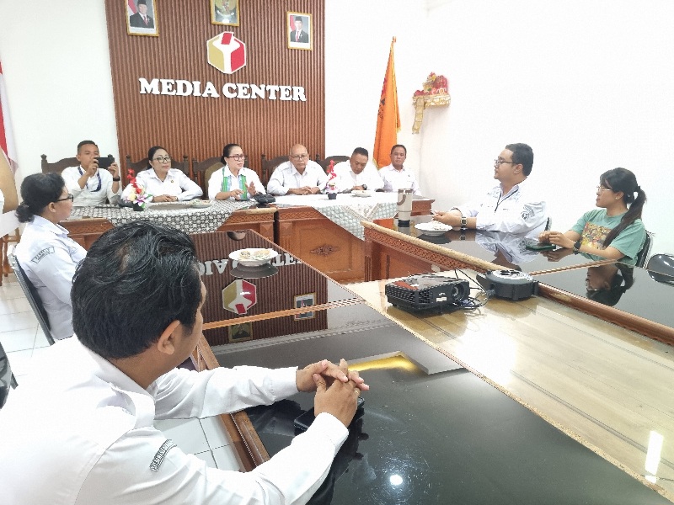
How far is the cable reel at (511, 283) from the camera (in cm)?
222.0
